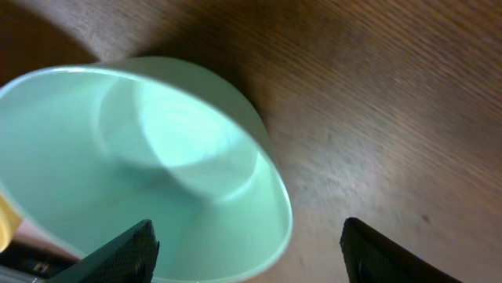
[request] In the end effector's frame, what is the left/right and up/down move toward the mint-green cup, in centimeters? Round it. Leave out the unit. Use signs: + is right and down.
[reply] -6, -1
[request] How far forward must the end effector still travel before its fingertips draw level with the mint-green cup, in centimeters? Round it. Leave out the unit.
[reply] 6
